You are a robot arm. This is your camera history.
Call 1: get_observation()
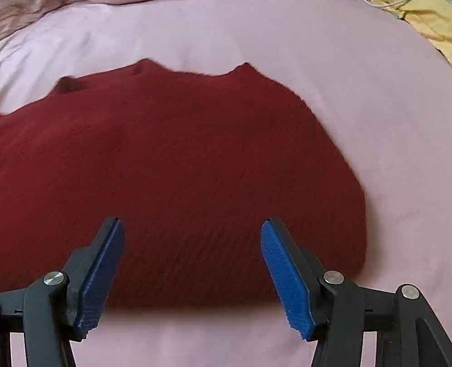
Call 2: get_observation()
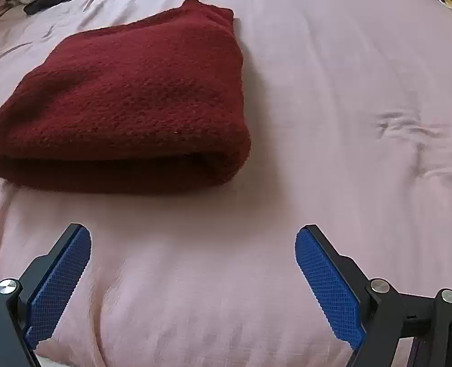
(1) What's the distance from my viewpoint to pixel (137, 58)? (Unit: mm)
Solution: 210 millimetres
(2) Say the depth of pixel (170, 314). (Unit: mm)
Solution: 148 millimetres
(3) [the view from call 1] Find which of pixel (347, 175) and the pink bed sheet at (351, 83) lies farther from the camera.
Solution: The pink bed sheet at (351, 83)
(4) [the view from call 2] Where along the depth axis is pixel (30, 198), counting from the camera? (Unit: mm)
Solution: 198 millimetres
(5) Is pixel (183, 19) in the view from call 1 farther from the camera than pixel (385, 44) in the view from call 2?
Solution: Yes
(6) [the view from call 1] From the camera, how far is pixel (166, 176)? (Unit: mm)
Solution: 236 millimetres
